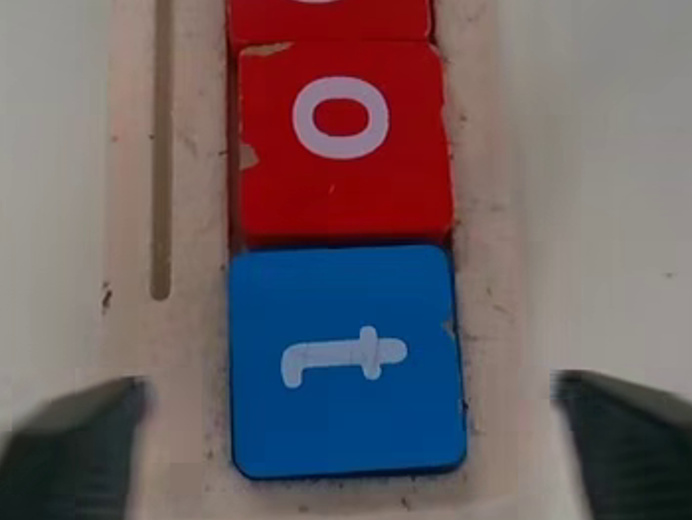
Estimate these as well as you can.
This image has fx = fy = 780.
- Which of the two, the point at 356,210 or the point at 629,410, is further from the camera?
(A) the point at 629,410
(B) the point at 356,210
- B
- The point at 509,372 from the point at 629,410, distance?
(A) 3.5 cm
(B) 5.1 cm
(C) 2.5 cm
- A
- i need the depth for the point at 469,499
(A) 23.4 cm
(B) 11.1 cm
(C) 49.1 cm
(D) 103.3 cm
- B
